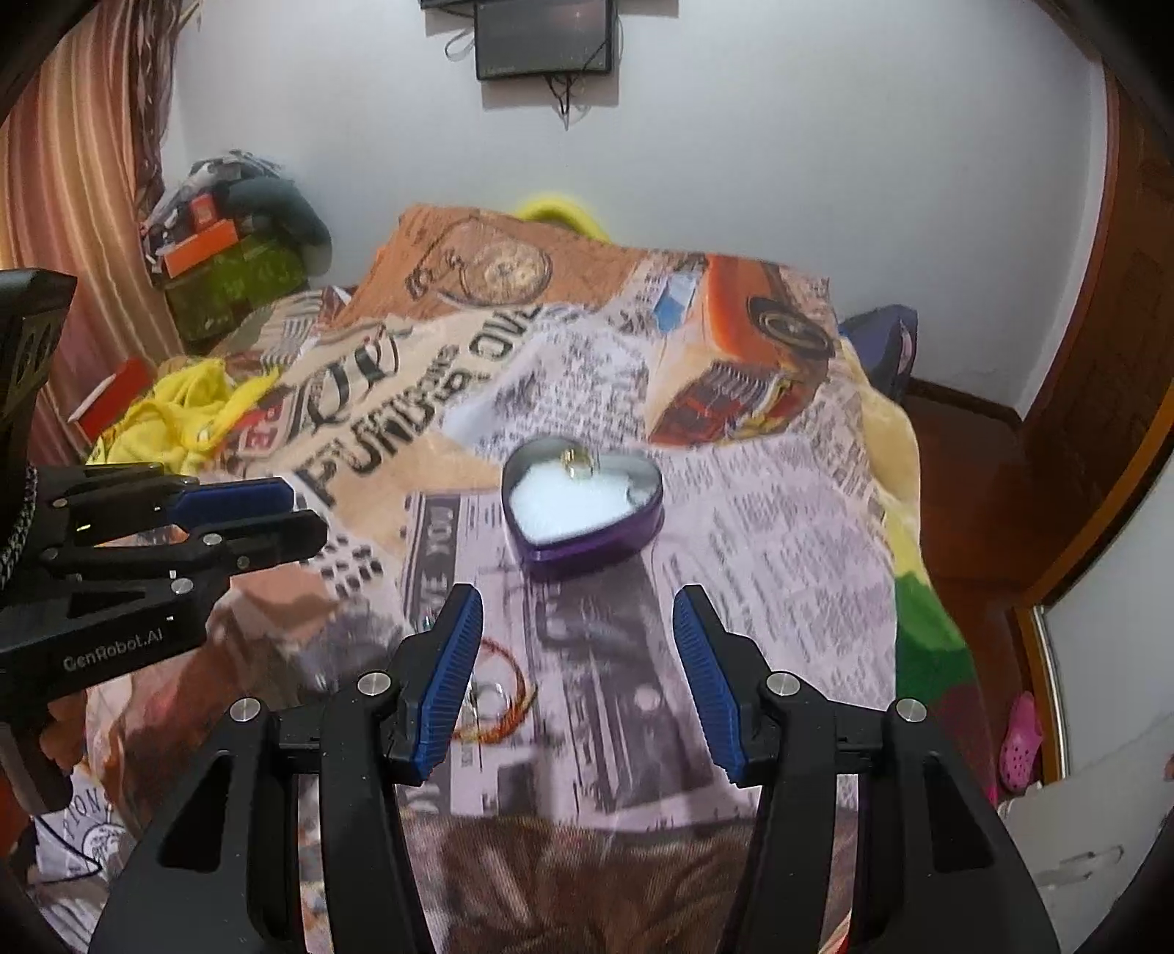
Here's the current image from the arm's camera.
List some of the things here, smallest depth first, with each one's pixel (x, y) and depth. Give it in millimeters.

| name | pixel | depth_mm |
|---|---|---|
| purple heart-shaped box | [586, 550] | 248 |
| gold ring | [577, 461] | 306 |

